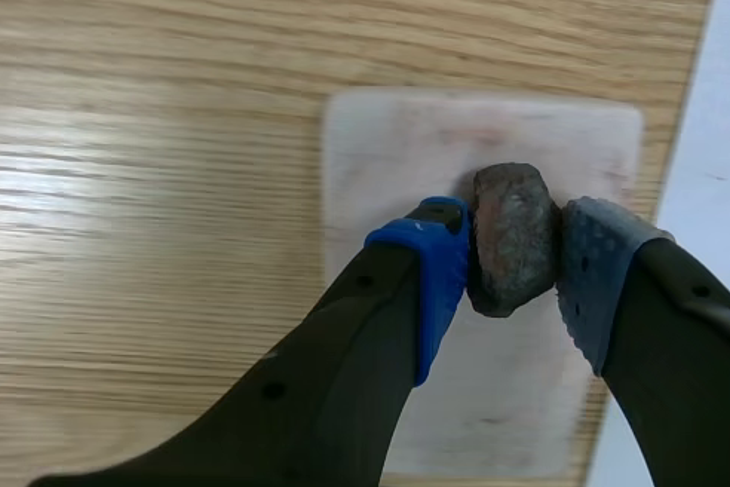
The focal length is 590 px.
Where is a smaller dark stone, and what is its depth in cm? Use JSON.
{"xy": [514, 248], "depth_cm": 13.1}
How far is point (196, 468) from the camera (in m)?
0.067
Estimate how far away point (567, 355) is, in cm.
13.8
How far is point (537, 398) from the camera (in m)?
0.142
